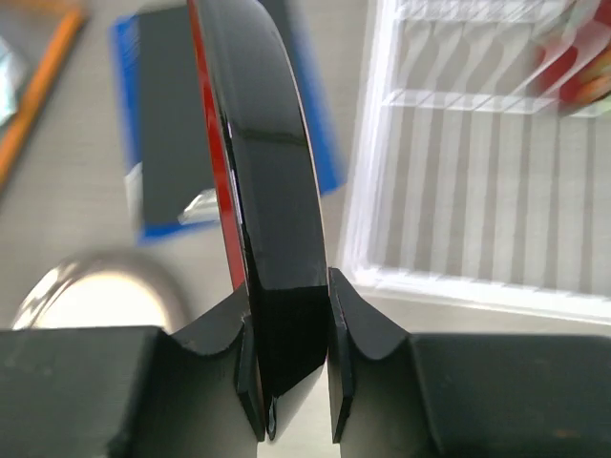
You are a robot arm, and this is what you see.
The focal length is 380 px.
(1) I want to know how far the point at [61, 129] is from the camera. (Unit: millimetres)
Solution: The camera is 500 mm from the point at [61, 129].
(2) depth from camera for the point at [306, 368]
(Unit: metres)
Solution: Around 0.099 m.
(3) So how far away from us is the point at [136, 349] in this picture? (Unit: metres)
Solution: That's 0.037 m.
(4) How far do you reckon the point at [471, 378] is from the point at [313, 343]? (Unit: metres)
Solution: About 0.071 m.
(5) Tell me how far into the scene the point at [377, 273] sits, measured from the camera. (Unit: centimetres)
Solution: I'd say 40.4 cm.
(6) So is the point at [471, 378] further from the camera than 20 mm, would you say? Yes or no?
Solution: Yes.
